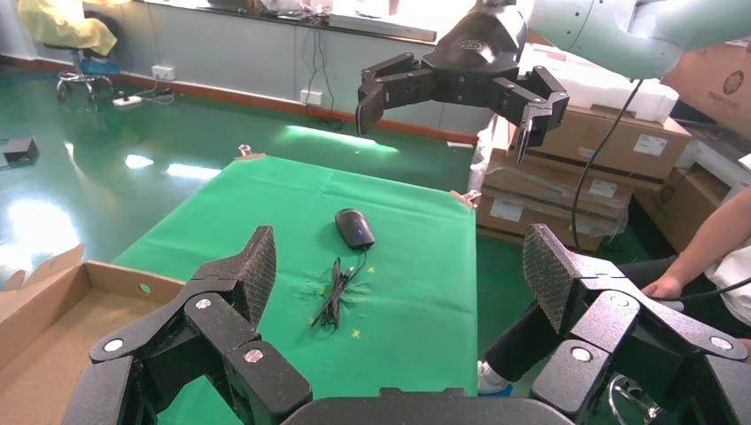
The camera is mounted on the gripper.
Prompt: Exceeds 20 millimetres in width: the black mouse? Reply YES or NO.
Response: YES

